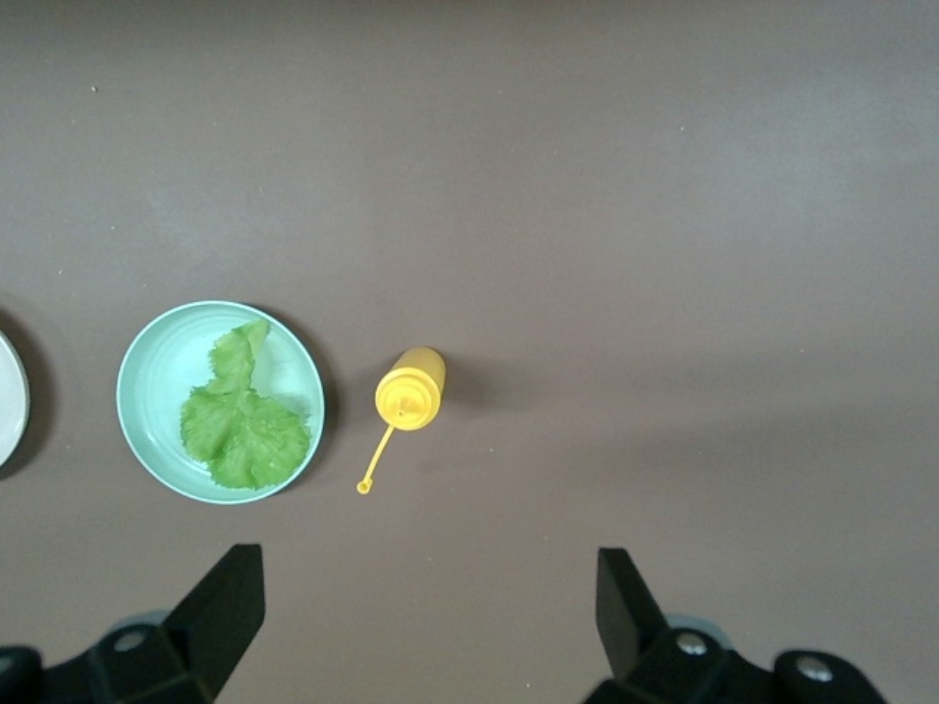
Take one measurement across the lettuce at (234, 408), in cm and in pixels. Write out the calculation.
Physical size ≈ 14.3 cm
Edge pixels: (212, 349), (264, 486)
Apparent size = √((264 − 212)² + (486 − 349)²) = 147 px
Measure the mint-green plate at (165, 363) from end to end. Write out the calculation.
Physical size ≈ 19.8 cm
Edge pixels: (127, 355), (314, 449)
Apparent size = √((314 − 127)² + (449 − 355)²) = 209 px
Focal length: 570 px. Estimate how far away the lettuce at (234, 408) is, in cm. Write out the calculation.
Distance from the camera = focal length × physical size ÷ apparent size = 570 × 14.3 ÷ 147 = 55.4 cm
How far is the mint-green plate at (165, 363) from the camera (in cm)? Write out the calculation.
Distance from the camera = focal length × physical size ÷ apparent size = 570 × 19.8 ÷ 209 = 54.0 cm
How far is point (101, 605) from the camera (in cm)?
59.9
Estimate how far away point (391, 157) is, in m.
0.529
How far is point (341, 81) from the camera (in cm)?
51.9
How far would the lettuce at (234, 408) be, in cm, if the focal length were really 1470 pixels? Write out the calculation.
Distance from the camera = focal length × physical size ÷ apparent size = 1470 × 14.3 ÷ 147 = 143.0 cm
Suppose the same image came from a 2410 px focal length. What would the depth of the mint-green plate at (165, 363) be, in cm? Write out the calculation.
Distance from the camera = focal length × physical size ÷ apparent size = 2410 × 19.8 ÷ 209 = 228.3 cm
